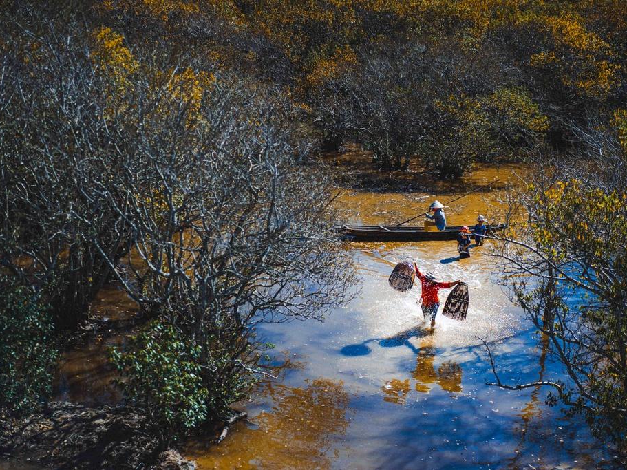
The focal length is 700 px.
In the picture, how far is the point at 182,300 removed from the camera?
464 inches

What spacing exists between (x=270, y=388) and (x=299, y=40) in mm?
27170

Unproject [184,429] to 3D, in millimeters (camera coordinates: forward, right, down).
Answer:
(11320, -2077, 3133)

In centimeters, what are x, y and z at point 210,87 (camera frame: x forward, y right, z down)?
(1932, -283, -406)

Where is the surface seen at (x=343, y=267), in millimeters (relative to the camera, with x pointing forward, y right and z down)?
(16023, 679, 741)

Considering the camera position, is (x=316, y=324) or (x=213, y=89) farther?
(x=213, y=89)

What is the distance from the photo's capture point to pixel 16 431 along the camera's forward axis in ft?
36.3

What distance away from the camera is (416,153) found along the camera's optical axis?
30751mm

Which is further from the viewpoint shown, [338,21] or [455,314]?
[338,21]

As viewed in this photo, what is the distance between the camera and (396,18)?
38.9 meters

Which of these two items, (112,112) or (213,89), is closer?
(112,112)

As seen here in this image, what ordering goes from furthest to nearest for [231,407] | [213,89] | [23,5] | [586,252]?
1. [23,5]
2. [213,89]
3. [231,407]
4. [586,252]

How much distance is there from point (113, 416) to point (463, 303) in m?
7.75

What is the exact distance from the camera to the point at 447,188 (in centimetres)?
2936

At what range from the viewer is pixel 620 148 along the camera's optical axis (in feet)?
47.3

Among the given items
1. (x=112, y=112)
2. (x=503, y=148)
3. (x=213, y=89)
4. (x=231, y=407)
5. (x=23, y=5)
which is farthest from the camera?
(x=503, y=148)

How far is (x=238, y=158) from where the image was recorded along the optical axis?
14.7m

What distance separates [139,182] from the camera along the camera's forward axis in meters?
12.1

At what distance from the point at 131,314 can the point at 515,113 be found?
20419 mm

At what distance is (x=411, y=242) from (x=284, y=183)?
8.05m

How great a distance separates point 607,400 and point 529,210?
4.53 meters

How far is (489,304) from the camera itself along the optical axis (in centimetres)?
1736

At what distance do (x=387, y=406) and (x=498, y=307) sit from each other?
5572 millimetres
